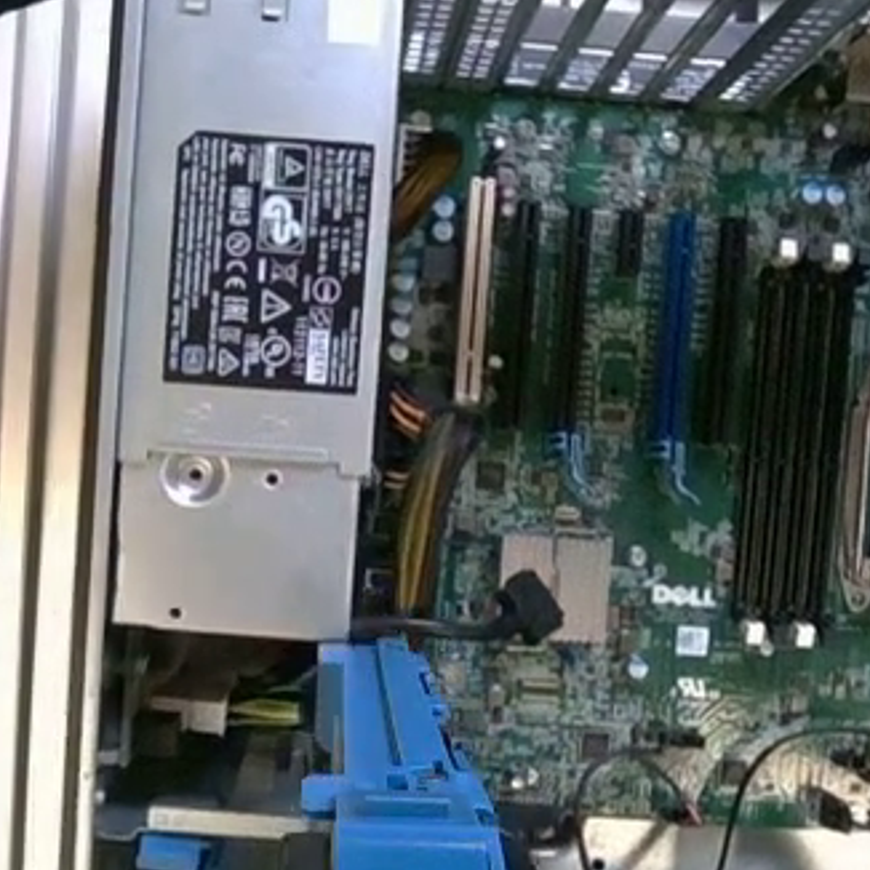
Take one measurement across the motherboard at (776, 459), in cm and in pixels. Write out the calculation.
Real size ≈ 25.3 cm
Opposite edges: (771, 735), (784, 113)
Size in the image = √((784 - 771)² + (735 - 113)²) = 622 px
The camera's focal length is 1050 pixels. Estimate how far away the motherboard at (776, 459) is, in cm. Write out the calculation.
Distance from the camera = focal length · real size / size in the image = 1050 · 25.3 / 622 = 42.7 cm
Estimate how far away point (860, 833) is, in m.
0.448
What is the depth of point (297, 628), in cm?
27.9
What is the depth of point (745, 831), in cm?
44.8
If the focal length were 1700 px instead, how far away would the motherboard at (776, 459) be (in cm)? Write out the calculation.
Distance from the camera = focal length · real size / size in the image = 1700 · 25.3 / 622 = 69.1 cm
